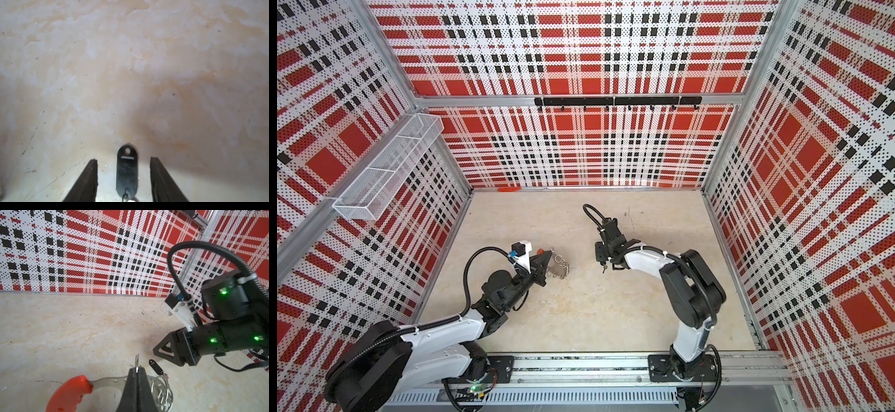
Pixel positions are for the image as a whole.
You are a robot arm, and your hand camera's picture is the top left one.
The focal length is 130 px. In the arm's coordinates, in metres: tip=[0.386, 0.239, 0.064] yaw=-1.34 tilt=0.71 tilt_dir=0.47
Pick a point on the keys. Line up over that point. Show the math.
Keys: pixel (126, 171)
Spot straight below the gripper: (130, 155)
Error right in the picture ~ -0.004 m
Error up in the picture ~ -0.014 m
Picture right, in the arm's axes = (cos(yaw), sin(yaw)) = (cos(-1.34), sin(-1.34)) = (0.229, -0.973)
Picture up, in the arm's axes = (-sin(yaw), cos(yaw)) = (0.973, 0.229)
Move = error right * picture right + error up * picture up = -0.004 * (0.229, -0.973) + (-0.014) * (0.973, 0.229) = (-0.015, 0.001) m
Goal = tip + move = (0.386, 0.239) + (-0.015, 0.001) = (0.371, 0.240) m
Distance to move = sqrt((-0.015)**2 + 0.001**2) = 0.015 m
Lined up already (within 0.02 m)? 0.015 < 0.02, so yes
